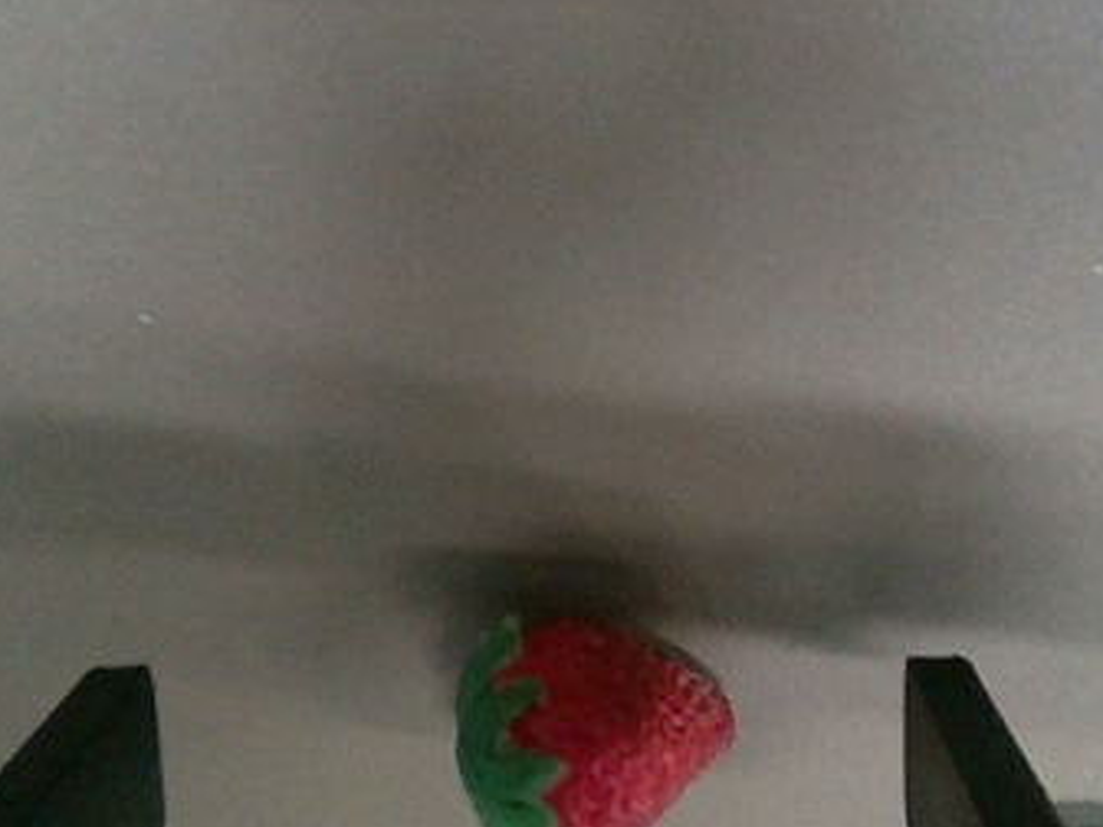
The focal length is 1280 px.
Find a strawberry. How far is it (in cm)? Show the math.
Position in the image: (592, 723)
Endpoints: (457, 740), (730, 740)
Span in the image = 730 - 457 = 273 px
Real span ≈ 3.6 cm
Distance = focal length · real span / span in the image = 1280 · 3.6 / 273 = 16.9 cm
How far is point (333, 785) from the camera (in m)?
0.19
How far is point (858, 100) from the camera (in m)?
0.14
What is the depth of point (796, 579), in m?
0.17
